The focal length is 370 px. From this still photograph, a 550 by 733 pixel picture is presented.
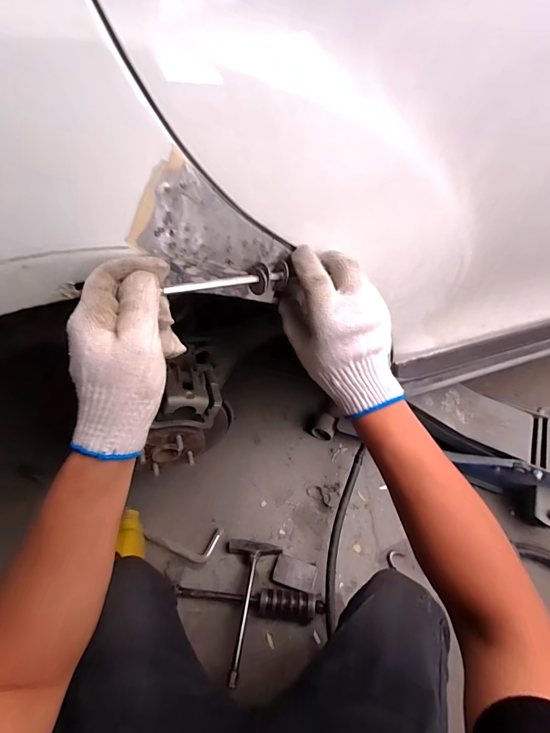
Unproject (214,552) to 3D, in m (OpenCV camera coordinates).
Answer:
(-0.142, 0.438, 0.875)

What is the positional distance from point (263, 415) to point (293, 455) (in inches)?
6.10

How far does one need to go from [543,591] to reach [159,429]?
3.043ft

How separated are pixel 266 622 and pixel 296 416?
0.493m

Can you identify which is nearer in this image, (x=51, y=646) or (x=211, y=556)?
(x=51, y=646)

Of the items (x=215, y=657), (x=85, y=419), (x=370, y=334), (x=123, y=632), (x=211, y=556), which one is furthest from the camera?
(x=211, y=556)

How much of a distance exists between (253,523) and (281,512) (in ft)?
0.241

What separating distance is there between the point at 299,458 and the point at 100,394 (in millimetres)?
819

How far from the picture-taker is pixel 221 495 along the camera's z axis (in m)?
0.958

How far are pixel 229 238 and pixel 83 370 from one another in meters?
0.159

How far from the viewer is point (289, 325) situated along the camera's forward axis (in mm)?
366

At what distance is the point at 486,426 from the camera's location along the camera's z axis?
89.5 cm

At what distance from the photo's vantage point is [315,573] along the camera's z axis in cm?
84.3

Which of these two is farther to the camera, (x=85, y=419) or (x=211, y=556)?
(x=211, y=556)

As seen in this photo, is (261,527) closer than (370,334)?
No

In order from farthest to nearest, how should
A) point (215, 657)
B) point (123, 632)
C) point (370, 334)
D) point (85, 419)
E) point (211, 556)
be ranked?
point (211, 556), point (215, 657), point (123, 632), point (370, 334), point (85, 419)

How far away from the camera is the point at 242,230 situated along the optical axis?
1.051 feet

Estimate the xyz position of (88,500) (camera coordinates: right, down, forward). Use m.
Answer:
(-0.134, 0.096, 0.267)

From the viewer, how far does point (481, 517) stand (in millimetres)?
331

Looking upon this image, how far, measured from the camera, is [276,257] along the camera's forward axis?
0.348 m

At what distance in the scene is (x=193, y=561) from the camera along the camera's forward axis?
34.24 inches

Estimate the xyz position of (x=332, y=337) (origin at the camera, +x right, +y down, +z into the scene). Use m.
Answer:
(0.050, -0.025, 0.323)

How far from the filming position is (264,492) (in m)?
0.963
